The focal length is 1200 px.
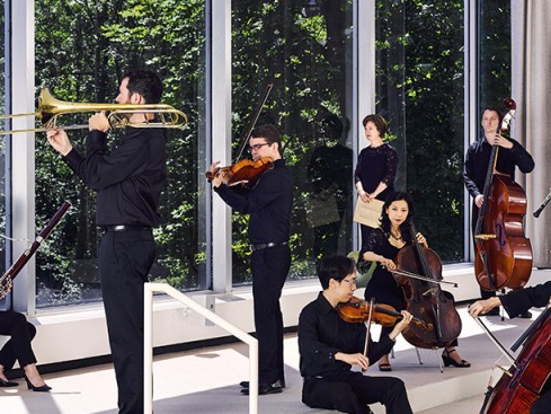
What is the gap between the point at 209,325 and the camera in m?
7.41

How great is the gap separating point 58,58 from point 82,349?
164cm

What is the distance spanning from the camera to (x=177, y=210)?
7632mm

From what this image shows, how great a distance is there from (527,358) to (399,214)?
6.01 feet

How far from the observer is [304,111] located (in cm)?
842

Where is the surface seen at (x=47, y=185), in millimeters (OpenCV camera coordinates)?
(-1268, -118, 6754)

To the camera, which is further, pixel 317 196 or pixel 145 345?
pixel 317 196

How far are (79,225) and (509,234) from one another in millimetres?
2469

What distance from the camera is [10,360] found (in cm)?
612

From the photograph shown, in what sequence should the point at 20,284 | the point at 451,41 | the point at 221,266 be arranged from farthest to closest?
1. the point at 451,41
2. the point at 221,266
3. the point at 20,284

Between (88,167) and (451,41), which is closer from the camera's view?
(88,167)

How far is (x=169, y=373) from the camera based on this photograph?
6.47 metres

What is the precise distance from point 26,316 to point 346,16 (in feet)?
11.6

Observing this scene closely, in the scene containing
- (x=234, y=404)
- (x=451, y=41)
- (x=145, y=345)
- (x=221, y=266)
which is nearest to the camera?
(x=145, y=345)

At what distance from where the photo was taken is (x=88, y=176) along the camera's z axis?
466 centimetres

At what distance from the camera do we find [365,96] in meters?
8.86

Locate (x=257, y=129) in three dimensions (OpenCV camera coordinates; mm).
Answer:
(-84, -366, 5663)

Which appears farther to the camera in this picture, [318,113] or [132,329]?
[318,113]

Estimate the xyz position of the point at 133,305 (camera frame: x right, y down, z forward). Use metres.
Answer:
(-0.56, 0.39, 4.75)

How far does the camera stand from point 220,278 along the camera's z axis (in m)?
7.76

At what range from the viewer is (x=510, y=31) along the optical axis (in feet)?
32.2

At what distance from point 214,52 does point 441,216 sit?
2.83m

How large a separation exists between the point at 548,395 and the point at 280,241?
1665 millimetres
